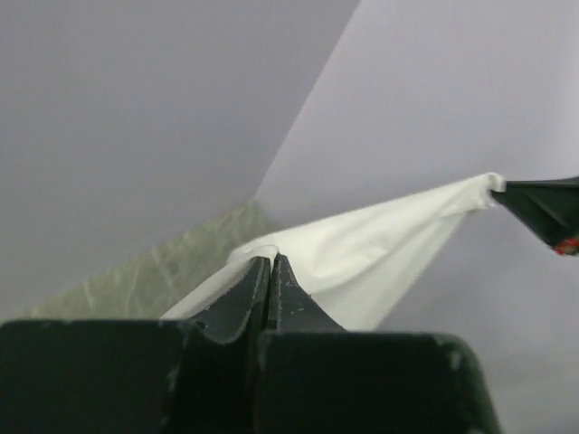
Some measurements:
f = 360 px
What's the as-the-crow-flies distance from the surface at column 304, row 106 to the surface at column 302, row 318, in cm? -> Around 82.7 centimetres.
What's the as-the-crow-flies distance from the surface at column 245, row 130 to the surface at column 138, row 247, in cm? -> Around 32.7 centimetres.
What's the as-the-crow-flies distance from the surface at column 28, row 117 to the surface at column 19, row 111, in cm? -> Around 1.2 centimetres.
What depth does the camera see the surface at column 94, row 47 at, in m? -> Around 0.374 metres.
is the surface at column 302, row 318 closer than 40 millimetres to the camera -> No.
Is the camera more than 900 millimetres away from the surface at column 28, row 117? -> No.
